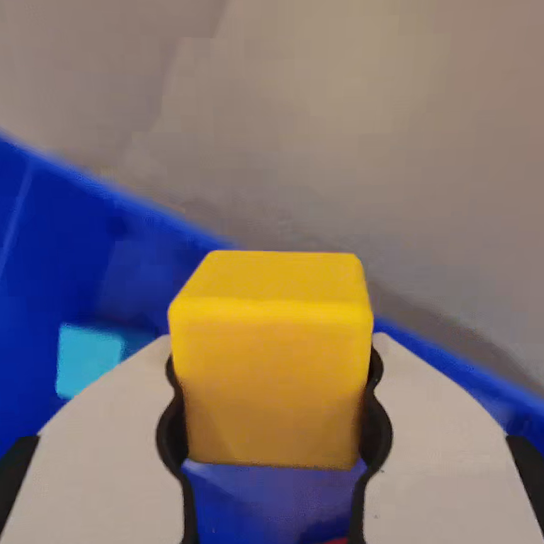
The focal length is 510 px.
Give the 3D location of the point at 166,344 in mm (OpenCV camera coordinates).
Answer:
(-25, 18, 118)

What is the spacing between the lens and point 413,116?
283 millimetres

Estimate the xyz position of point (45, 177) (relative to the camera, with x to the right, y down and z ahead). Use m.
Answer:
(-0.110, -0.041, 0.263)

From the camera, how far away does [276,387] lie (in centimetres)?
10.3

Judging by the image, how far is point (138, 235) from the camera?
1.061 feet

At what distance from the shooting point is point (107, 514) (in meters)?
0.070

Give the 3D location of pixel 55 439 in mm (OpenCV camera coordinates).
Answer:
(-39, 31, 87)

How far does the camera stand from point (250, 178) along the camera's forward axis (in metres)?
0.307

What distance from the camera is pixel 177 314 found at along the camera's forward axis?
0.103 m

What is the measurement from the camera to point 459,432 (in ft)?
0.290

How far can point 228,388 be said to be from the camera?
0.105 m

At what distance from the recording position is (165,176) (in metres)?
0.322

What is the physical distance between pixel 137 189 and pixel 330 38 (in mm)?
137
